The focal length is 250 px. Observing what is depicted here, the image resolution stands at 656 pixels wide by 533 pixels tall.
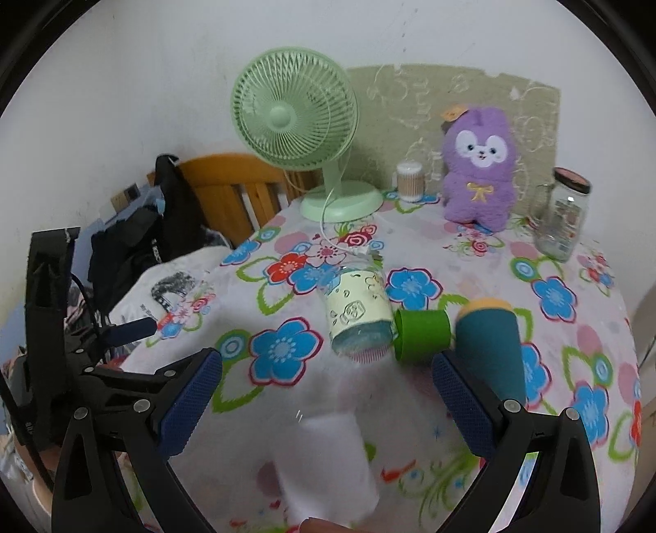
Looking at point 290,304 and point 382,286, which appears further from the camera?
point 290,304

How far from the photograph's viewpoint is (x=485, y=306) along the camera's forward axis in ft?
0.667

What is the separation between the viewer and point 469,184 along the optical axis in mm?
350

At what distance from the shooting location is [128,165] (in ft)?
3.557

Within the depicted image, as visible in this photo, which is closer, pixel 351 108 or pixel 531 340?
pixel 531 340

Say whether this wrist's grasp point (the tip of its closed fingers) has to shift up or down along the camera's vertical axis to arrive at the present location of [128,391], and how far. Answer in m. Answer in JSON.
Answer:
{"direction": "down", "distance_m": 0.026}

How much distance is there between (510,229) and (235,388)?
0.501 m

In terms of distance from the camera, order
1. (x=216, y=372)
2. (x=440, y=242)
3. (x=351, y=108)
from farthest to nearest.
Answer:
(x=440, y=242), (x=351, y=108), (x=216, y=372)

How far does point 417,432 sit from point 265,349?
0.616 ft

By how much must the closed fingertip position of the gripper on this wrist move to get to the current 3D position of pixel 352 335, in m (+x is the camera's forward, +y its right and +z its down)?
(0.097, 0.023, 0.015)

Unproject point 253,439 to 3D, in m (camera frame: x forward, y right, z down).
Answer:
(0.201, -0.071, 0.155)

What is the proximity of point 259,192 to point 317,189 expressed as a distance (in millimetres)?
251

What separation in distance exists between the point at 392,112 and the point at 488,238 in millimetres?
310

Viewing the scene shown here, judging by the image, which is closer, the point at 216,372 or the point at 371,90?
the point at 216,372

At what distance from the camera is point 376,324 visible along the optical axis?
218 millimetres

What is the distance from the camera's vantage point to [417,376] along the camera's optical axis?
0.224 m

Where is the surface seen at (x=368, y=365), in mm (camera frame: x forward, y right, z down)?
(245, 43, 88)

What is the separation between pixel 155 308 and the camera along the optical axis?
47.5 centimetres

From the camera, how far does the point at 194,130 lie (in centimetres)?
68.7

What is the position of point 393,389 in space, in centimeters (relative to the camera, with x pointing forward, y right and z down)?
(22.0, 6.4, 10.6)

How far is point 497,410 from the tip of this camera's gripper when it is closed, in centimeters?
8.8

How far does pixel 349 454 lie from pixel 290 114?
0.402 m

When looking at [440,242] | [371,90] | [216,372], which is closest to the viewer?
[216,372]

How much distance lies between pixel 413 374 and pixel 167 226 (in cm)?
89.8

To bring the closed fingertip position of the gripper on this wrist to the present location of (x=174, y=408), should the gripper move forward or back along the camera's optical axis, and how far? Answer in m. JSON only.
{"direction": "back", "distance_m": 0.064}

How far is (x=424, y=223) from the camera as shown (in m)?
0.421

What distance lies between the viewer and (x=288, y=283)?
362 millimetres
